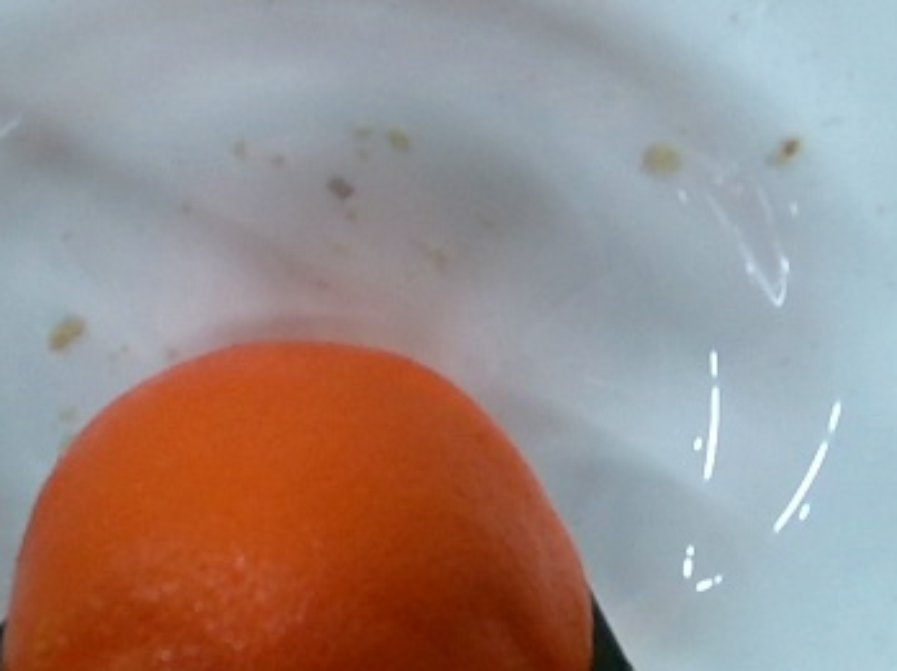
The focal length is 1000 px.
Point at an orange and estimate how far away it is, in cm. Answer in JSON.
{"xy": [294, 595], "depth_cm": 10.5}
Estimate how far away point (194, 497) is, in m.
0.11
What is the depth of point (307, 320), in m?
0.16
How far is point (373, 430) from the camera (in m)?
0.12
